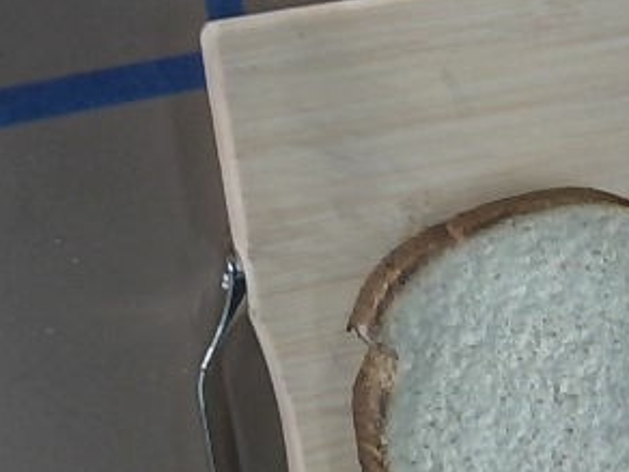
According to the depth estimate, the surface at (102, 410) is 27.4 centimetres from the camera.
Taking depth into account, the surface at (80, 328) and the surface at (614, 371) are 14.9 centimetres apart.
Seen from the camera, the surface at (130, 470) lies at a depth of 27.9 centimetres.
